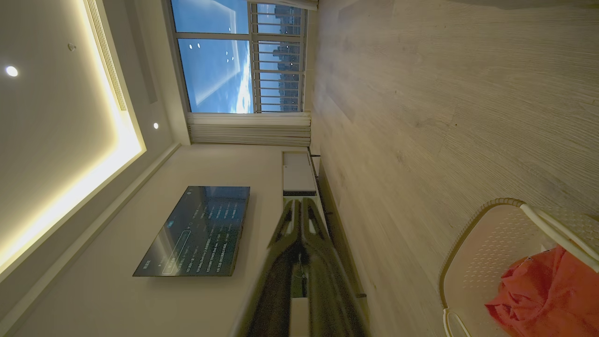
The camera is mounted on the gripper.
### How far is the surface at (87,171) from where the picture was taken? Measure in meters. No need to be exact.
~2.68 m

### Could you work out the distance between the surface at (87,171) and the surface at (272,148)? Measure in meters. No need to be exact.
~2.46 m

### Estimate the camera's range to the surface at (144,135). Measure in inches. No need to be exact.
~138 in

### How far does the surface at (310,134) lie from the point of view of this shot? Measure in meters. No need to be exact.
~3.96 m

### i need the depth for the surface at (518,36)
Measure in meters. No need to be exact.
~0.47 m

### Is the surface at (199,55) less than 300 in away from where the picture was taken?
yes

